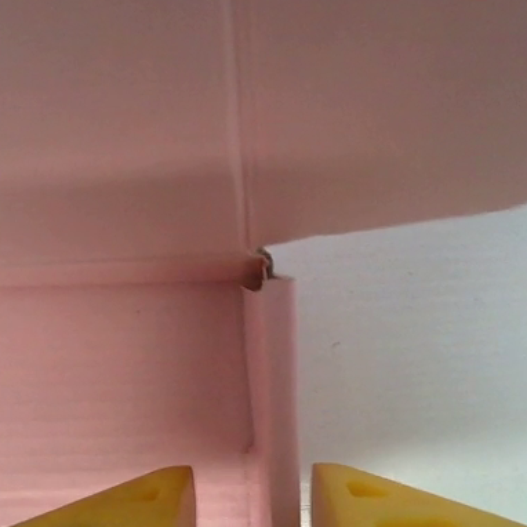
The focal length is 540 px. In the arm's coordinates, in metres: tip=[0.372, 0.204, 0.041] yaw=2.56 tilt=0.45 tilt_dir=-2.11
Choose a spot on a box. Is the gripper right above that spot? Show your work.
Box: pixel (138, 344)
Going straight down, the gripper lands at: (254, 457)
Gap right in the picture: about -0.024 m
Gap up in the picture: about 0.024 m
Picture right, in the arm's axes = (cos(yaw), sin(yaw)) = (cos(2.56), sin(2.56)) = (-0.836, 0.549)
Picture up, in the arm's axes = (-sin(yaw), cos(yaw)) = (-0.549, -0.836)
Move = gap right * picture right + gap up * picture up = -0.024 * (-0.836, 0.549) + 0.024 * (-0.549, -0.836) = (0.007, -0.033) m
Target = tip + move = (0.372, 0.204) + (0.007, -0.033) = (0.379, 0.171) m
Length of the move = sqrt(0.007^2 + (-0.033)^2) = 0.034 m
Lined up (within 0.02 m)? 0.034 >= 0.02, so no
